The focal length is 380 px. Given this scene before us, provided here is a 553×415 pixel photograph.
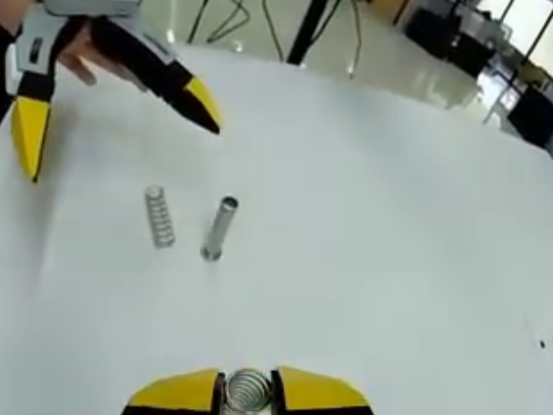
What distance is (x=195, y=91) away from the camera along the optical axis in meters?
0.283

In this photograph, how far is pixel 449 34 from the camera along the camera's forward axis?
4.014 metres

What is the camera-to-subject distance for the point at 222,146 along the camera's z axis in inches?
14.79

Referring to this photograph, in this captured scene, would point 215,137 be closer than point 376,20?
Yes

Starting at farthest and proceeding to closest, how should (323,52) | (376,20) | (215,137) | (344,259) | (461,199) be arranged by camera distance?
(376,20), (323,52), (461,199), (215,137), (344,259)

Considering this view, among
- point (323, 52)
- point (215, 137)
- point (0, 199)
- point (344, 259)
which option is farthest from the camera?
point (323, 52)

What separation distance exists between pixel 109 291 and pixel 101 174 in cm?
11.4

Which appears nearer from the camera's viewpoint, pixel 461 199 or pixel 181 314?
pixel 181 314

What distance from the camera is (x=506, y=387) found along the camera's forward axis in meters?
0.287

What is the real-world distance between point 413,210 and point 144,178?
0.975ft

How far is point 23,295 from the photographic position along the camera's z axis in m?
0.203

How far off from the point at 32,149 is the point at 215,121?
153 mm

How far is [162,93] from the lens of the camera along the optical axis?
279 mm

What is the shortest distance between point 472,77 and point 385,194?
501.2cm

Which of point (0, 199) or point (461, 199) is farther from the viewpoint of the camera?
point (461, 199)

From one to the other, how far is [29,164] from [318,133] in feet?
1.138

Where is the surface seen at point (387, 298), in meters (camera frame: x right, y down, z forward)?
(0.098, 0.079, 0.313)

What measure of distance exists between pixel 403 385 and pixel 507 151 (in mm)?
674

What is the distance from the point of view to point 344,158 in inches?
17.25

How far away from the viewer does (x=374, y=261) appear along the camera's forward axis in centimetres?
33.9

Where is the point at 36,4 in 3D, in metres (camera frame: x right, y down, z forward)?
(-0.162, -0.143, 0.193)

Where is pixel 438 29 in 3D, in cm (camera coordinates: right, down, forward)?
(209.7, -221.7, 404.7)

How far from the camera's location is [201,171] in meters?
0.341
